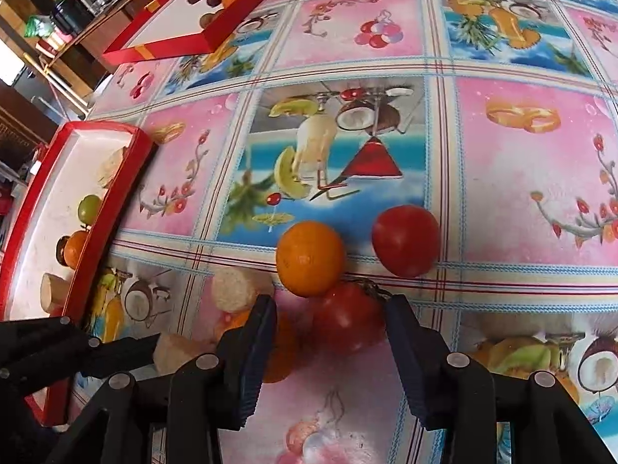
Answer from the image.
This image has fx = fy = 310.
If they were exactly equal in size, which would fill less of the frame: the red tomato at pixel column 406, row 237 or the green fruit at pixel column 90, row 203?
the green fruit
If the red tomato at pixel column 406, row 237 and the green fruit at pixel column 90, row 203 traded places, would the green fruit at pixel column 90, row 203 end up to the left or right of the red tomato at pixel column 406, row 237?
right
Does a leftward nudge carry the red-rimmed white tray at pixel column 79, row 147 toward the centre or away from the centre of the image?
away from the centre
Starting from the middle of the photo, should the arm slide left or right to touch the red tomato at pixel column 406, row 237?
right
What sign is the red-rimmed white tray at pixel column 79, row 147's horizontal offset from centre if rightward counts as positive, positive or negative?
negative
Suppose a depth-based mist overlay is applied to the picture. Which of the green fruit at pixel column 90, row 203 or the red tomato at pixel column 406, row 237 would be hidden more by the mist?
the green fruit
